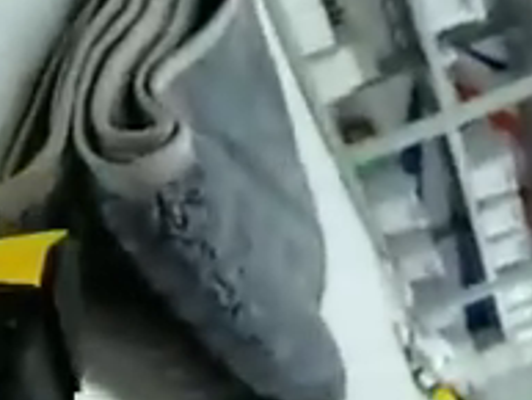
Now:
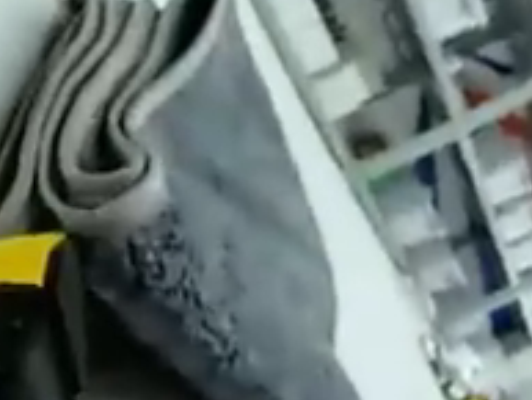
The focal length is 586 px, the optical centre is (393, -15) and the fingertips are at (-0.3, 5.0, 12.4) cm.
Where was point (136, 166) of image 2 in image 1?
[165, 126]
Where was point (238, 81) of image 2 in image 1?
[251, 54]
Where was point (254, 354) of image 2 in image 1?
[256, 307]
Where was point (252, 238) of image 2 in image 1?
[257, 202]
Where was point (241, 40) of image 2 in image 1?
[255, 15]
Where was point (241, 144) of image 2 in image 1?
[251, 115]
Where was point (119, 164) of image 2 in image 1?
[147, 123]
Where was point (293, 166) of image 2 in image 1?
[294, 141]
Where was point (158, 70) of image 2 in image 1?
[180, 39]
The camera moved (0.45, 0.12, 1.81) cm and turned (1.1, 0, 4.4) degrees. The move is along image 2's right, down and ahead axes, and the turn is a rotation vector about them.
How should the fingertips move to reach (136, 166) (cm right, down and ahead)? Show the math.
Match in image 1: (165, 126)
Lens distortion: too large to triangulate
Estimated depth ≈ 13.3 cm
Right of the camera ≈ -6.5 cm
Down from the camera ≈ 4.6 cm
From the fingertips = (right, down, depth) − fingertips = (-6.5, 4.6, 13.3) − (-0.3, 5.0, 12.4) = (-6.2, -0.4, 0.9) cm
If I closed now, would that point be between the fingertips? no
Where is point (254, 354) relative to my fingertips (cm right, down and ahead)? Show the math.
Match in image 1: (256, 307)
Lens distortion: too large to triangulate
Estimated depth ≈ 14.5 cm
Right of the camera ≈ -4.1 cm
Down from the camera ≈ 10.9 cm
From the fingertips = (right, down, depth) − fingertips = (-4.1, 10.9, 14.5) − (-0.3, 5.0, 12.4) = (-3.8, 5.9, 2.1) cm
If I closed now, would that point be between the fingertips? no
